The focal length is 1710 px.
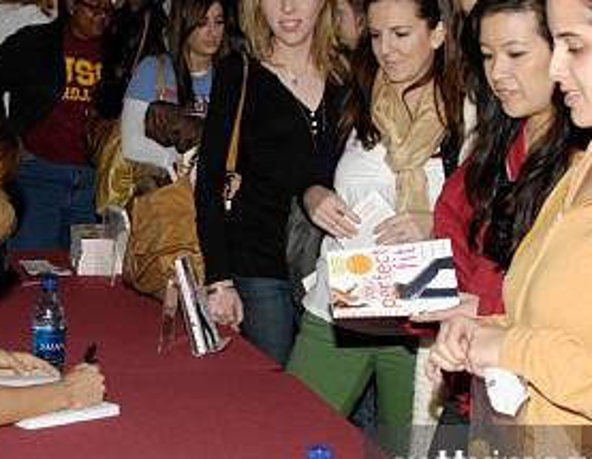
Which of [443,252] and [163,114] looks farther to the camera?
[163,114]

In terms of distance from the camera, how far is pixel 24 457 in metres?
3.01

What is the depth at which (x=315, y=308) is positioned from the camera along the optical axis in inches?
161

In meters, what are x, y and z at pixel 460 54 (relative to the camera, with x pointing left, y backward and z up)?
(-0.38, -3.96, 0.40)

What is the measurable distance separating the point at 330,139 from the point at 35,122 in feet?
7.95

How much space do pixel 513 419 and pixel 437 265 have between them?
54 centimetres

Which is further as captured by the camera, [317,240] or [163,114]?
[163,114]

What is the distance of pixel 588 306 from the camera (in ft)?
7.80

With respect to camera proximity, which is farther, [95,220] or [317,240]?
[95,220]

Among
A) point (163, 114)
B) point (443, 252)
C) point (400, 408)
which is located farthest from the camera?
point (163, 114)

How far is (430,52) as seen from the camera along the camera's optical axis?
161 inches

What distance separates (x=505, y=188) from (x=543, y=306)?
93 centimetres

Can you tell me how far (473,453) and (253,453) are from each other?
1.40 feet

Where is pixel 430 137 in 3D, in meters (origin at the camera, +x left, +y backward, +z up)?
(-0.31, -4.02, 0.21)

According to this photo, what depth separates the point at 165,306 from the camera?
4051mm

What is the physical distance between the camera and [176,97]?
563 cm

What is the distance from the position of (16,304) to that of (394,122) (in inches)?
47.4

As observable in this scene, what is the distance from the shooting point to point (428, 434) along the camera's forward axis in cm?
385

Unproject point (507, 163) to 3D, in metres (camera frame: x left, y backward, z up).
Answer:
(-0.42, -3.41, 0.13)

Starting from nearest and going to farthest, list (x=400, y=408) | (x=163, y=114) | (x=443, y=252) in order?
(x=443, y=252), (x=400, y=408), (x=163, y=114)

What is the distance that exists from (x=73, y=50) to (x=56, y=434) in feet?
12.2

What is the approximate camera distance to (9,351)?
12.9ft

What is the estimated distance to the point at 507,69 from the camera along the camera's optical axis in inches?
127
